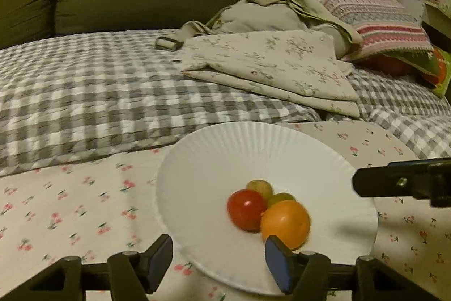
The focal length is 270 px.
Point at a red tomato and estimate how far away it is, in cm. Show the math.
Position in the image: (245, 205)
Edge pixels: (239, 228), (251, 189)
Size in the image = sqrt((251 - 239)^2 + (228 - 189)^2) = 41 px
True size ≈ 3.6 cm
Distance = focal length * true size / size in the image = 270 * 3.6 / 41 = 23.7 cm
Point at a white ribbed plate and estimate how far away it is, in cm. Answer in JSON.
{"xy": [213, 163], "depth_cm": 28.6}
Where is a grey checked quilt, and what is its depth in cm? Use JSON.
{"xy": [87, 96], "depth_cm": 30.8}
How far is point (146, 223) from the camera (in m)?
0.24
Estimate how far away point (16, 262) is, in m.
0.19
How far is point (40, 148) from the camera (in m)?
0.27
